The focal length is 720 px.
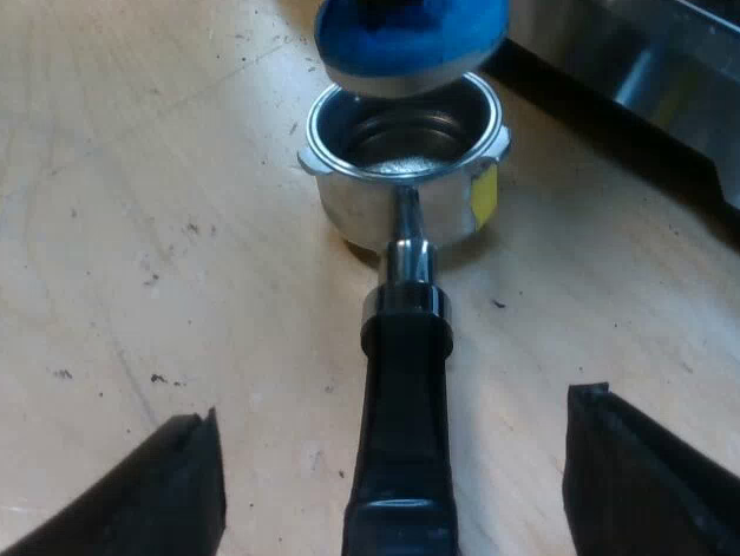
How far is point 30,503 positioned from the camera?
0.189m

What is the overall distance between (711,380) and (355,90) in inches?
5.18

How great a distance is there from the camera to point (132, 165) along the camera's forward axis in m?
0.263

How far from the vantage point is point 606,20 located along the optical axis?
237mm

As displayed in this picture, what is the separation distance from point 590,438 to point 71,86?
25.7 centimetres

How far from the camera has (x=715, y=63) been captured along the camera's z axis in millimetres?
217

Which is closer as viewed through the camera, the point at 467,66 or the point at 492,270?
the point at 467,66

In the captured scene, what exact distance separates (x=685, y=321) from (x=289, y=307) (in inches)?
4.82

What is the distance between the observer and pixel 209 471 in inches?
4.27

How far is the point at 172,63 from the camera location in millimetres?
298

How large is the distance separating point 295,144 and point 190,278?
0.069 m

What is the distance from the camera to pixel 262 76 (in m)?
0.293

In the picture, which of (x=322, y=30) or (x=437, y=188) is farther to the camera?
(x=437, y=188)

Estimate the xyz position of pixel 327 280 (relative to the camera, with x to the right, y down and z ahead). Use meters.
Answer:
(-0.014, 0.001, 0.233)

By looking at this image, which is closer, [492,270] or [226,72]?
[492,270]

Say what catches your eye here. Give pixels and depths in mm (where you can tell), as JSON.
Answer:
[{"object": "metal holder", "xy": [401, 174]}, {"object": "tabletop", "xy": [131, 174], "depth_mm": 261}, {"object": "blue tamper", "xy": [408, 39], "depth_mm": 173}]

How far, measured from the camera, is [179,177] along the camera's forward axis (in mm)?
260

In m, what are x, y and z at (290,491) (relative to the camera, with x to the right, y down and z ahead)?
(-0.021, 0.057, 0.191)
